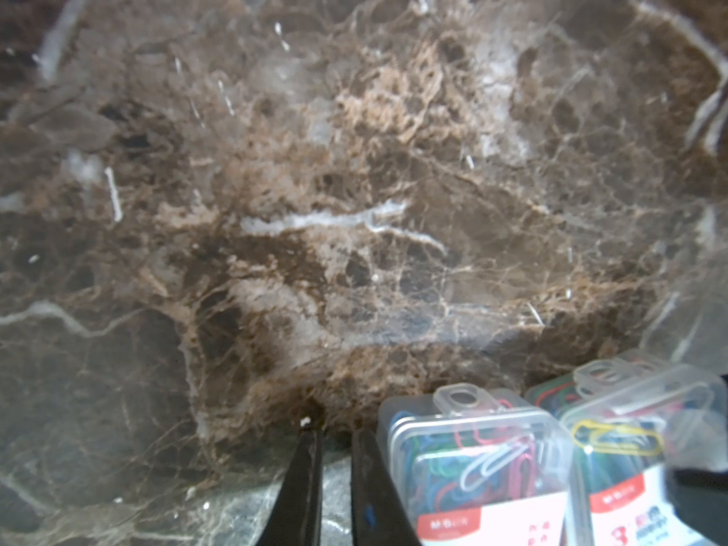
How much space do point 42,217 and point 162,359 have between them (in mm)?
45

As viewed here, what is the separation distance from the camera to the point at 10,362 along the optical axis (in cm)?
7.2

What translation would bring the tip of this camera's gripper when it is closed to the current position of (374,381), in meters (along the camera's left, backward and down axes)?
(-0.012, -0.004, -0.018)

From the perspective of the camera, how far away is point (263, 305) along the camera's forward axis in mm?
86

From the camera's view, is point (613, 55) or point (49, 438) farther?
point (613, 55)

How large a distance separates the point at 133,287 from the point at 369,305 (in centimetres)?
6.6

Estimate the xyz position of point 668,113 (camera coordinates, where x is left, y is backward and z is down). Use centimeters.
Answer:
(-9.8, -10.9, -4.8)

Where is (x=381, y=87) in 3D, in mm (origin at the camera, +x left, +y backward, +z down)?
(-4, -85, -48)

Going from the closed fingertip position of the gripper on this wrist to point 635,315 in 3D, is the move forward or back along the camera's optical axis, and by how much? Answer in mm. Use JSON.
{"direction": "forward", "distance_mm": 25}

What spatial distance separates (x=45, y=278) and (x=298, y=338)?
0.221ft

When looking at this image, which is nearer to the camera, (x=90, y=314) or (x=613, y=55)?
(x=90, y=314)

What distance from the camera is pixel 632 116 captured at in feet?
0.349

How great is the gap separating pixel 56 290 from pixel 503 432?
0.125m

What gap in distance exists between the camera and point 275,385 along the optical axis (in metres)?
0.091

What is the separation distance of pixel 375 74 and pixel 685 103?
10.4 cm

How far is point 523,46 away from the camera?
9.4 centimetres

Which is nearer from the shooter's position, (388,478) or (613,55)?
(388,478)

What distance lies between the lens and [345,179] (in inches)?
3.40

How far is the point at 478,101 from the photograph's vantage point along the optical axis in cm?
9.3

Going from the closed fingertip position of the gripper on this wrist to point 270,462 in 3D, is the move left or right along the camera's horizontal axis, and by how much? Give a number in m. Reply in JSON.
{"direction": "left", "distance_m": 0.021}

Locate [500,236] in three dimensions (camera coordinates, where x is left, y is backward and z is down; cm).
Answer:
(-4.3, -10.2, -1.1)

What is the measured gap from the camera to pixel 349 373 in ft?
0.315

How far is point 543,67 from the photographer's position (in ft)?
0.315

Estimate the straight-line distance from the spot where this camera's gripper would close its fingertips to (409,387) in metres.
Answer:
0.029

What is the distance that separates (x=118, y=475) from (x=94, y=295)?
51 mm
